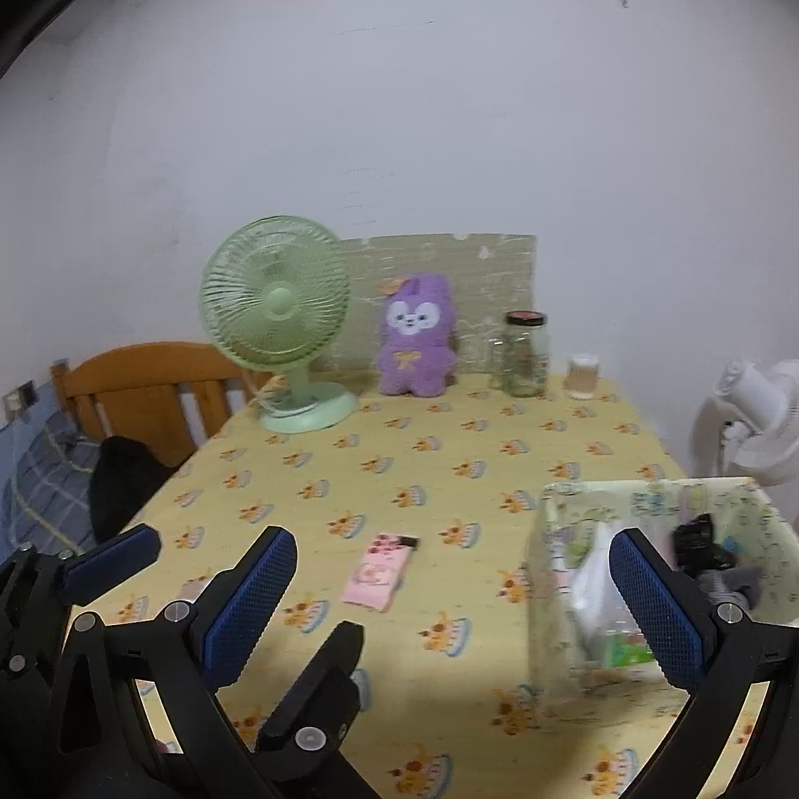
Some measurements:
For the purple plush bunny, the width is 11 cm.
Relative to the camera, the yellow cartoon-print fabric bin sits at a depth of 14 cm.
From the lens, the purple plush bunny is about 64 cm away.
